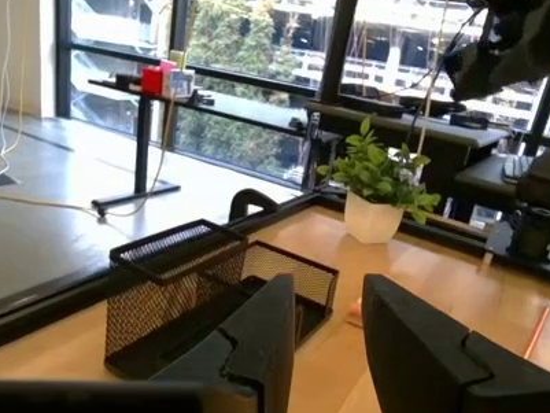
| pixel column 128, row 65 distance from lens (cm) | 408 |
| pixel column 62, row 257 camera range (cm) | 217 |
| less depth (pixel column 129, row 362 vs pixel column 494, row 261) | pixel column 129, row 362 |
| lens-to-pixel column 458, row 239 distance (cm) | 72 |
| distance from camera to pixel column 211, row 111 (cm) | 235 |
| distance camera to pixel column 139, row 183 (cm) | 313 |
| pixel column 128, row 65–pixel column 458, row 239 distance (cm) | 397 |
